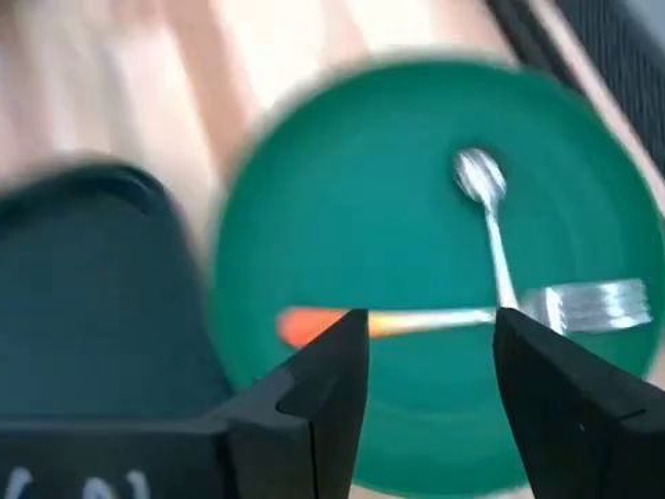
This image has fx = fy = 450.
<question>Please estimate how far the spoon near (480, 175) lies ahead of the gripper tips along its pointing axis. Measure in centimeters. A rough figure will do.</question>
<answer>About 19 centimeters, forward only.</answer>
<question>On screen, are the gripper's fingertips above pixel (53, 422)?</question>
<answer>Yes.</answer>
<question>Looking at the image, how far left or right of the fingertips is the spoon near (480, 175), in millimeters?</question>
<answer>Roughly 47 millimeters right.</answer>
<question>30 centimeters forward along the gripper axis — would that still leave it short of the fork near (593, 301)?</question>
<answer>no</answer>
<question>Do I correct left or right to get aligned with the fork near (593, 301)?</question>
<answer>Right, I think.</answer>
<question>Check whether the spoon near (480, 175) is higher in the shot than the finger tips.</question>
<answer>Yes.</answer>
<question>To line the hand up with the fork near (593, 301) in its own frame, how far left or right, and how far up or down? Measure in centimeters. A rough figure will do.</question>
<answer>Move the gripper 10 centimeters right and 6 centimeters down.</answer>
